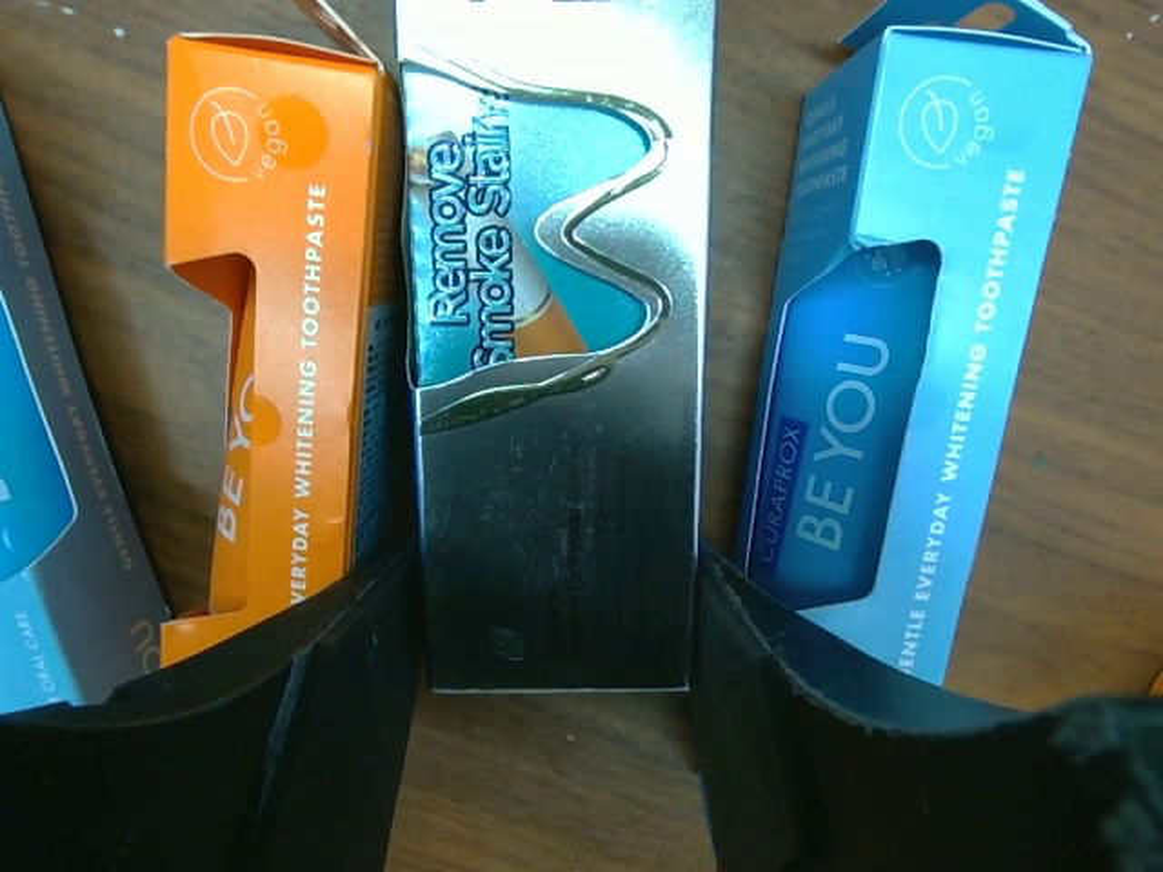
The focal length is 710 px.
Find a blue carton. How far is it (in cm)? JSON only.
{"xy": [934, 140], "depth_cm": 10.7}
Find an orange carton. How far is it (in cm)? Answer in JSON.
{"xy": [280, 144], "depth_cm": 10.5}
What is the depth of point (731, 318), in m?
0.150
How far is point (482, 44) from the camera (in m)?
0.105
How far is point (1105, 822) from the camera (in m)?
0.034
